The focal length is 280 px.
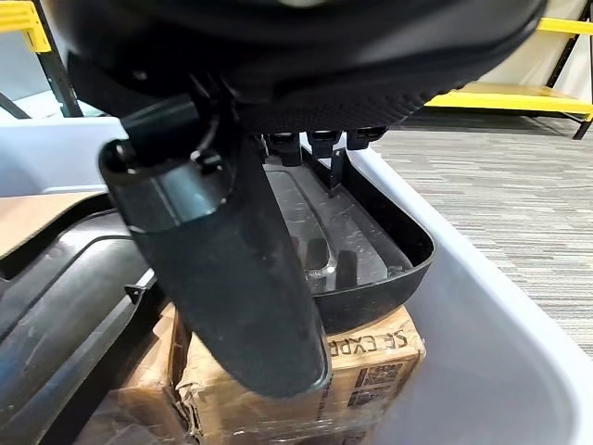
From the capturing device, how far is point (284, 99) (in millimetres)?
62

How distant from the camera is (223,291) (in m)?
0.069

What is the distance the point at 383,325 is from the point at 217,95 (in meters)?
0.168

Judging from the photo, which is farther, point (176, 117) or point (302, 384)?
point (302, 384)

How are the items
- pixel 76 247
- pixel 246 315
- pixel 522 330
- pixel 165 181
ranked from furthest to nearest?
1. pixel 76 247
2. pixel 522 330
3. pixel 246 315
4. pixel 165 181

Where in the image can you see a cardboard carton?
[371, 356]

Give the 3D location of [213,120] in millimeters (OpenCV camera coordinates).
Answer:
(-17, -24, 60)

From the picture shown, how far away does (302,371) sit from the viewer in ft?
0.308

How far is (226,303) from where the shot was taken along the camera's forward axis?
7.0 centimetres

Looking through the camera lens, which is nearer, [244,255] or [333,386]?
[244,255]

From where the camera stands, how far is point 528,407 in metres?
0.127

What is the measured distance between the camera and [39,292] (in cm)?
21.4

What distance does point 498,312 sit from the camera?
0.145 meters

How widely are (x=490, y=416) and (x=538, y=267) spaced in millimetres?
986

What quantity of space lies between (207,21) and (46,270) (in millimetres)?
275

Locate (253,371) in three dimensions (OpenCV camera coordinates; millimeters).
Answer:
(-13, 43, 87)

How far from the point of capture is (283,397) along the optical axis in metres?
0.097

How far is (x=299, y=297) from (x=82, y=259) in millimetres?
242
